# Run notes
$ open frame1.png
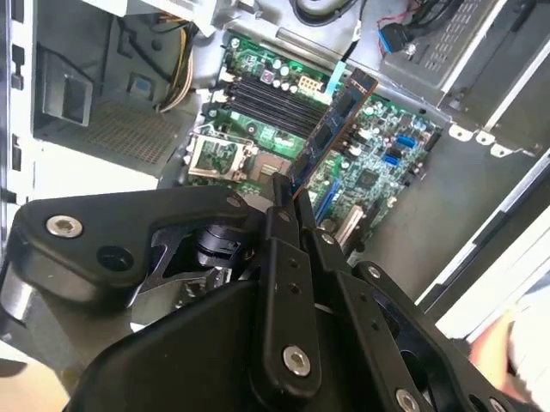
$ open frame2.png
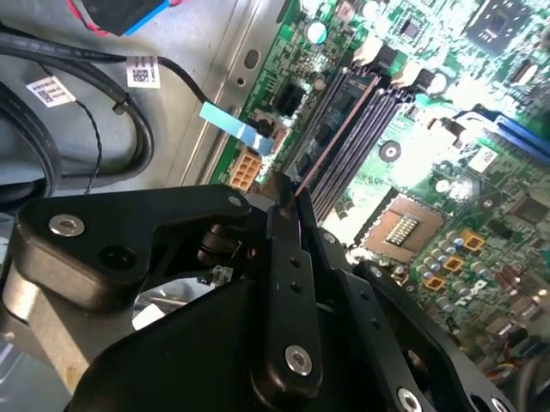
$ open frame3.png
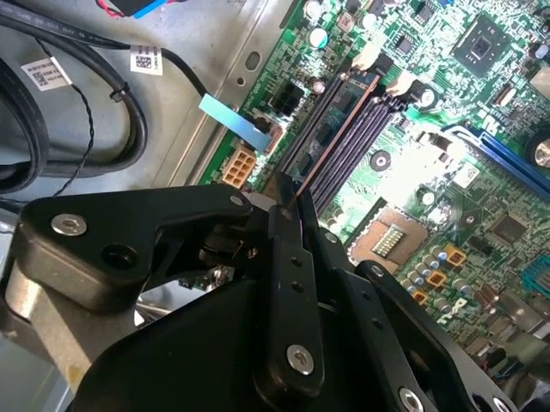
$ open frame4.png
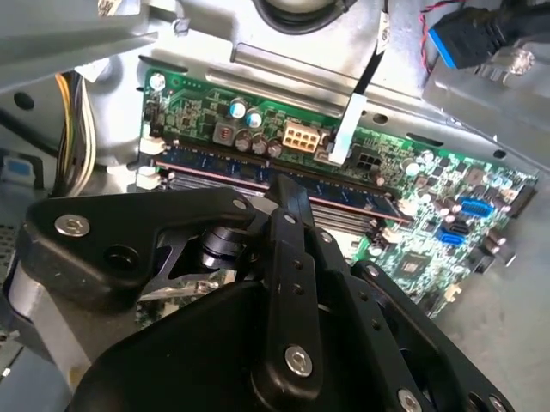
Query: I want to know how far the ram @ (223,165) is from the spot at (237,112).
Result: about 2.8 cm
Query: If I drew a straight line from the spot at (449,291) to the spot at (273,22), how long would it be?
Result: about 22.7 cm
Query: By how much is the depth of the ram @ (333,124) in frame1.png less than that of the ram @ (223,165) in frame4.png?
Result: 3.8 cm
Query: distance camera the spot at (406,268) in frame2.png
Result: about 22.3 cm
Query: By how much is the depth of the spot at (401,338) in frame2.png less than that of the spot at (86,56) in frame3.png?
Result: 4.9 cm
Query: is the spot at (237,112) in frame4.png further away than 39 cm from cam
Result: no
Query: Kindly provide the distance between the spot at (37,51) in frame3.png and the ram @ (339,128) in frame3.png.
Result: about 14.8 cm
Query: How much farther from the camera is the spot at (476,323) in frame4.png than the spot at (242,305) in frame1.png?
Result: 16.4 cm
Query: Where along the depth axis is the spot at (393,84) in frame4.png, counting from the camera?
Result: about 19.6 cm
